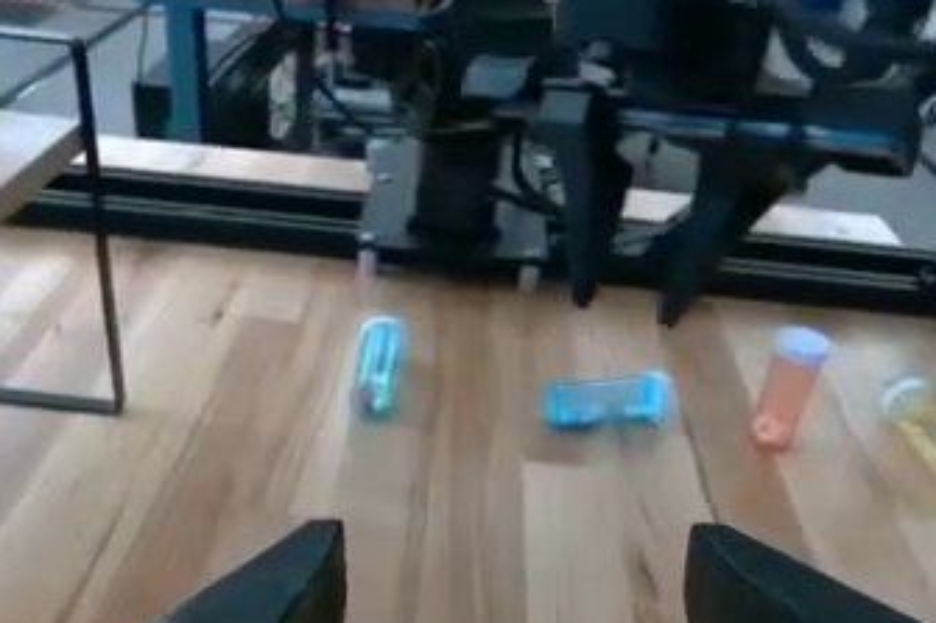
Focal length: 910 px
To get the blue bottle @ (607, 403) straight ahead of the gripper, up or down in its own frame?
down

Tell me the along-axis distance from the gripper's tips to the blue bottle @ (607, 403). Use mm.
352 millimetres

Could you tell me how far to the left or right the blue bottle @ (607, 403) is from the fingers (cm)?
right 7.1 centimetres

